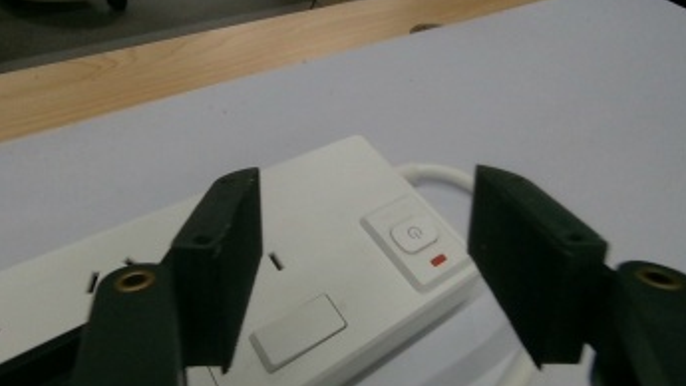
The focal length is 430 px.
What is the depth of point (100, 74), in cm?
29.6
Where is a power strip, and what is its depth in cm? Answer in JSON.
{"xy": [366, 271], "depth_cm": 15.8}
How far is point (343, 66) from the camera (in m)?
0.290
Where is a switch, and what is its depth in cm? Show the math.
Position in the image: (295, 333)
Endpoints: (260, 354), (335, 309)
Span in pixels = √((335 - 260)² + (354 - 309)²) = 87 px
Actual span ≈ 2.8 cm
Distance from the camera = focal length · actual span / span in pixels = 430 · 2.8 / 87 = 13.8 cm
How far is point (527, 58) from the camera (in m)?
0.323
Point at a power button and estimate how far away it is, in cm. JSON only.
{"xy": [414, 233], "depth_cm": 16.9}
